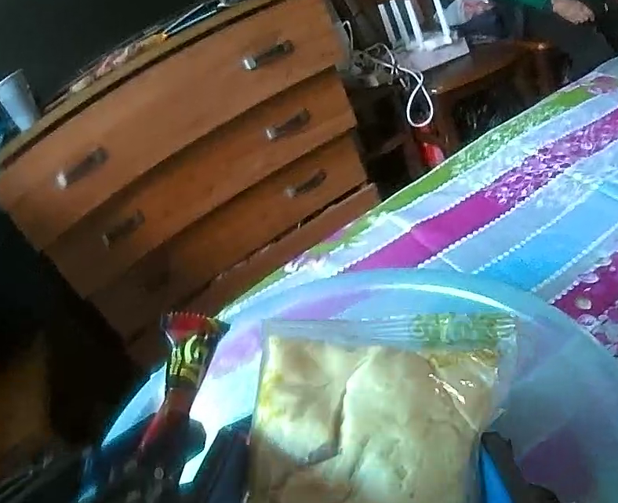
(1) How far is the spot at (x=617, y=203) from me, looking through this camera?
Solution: Roughly 483 millimetres.
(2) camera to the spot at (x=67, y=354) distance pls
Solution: Looks like 1015 millimetres.
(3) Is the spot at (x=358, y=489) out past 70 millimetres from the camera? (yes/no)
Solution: Yes
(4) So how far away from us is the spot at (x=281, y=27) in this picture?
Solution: I'd estimate 954 millimetres.
